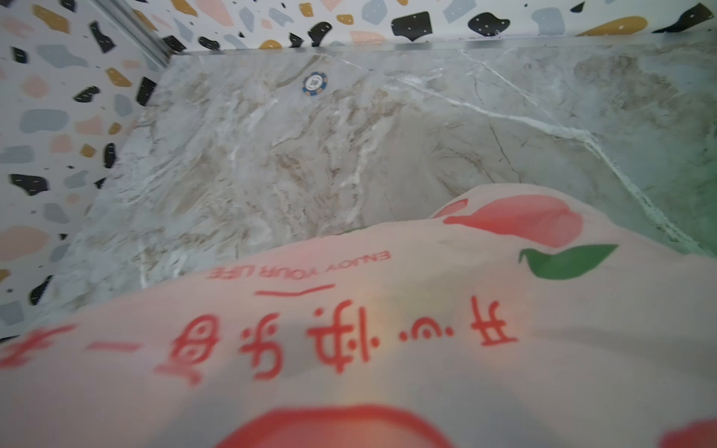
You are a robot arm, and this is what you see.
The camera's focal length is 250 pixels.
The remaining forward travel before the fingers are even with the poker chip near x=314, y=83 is 36 cm.
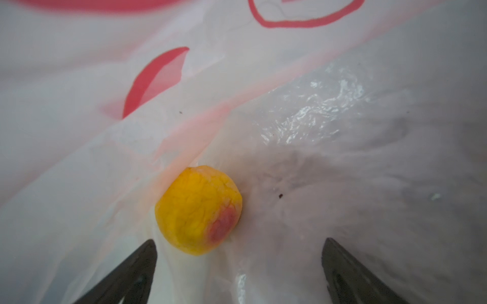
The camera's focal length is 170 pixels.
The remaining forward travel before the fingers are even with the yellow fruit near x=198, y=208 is 2 cm.
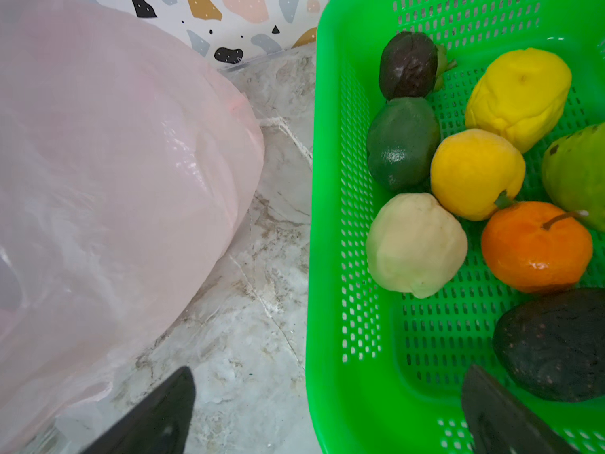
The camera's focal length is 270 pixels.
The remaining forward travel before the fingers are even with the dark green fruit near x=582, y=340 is 4 cm.
